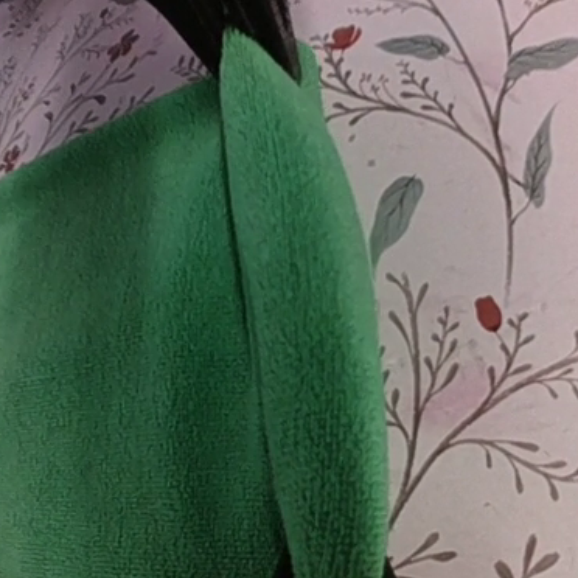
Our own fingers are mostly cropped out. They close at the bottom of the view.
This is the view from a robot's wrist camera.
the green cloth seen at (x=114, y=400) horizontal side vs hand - left
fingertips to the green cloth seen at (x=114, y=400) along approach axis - 40 millimetres
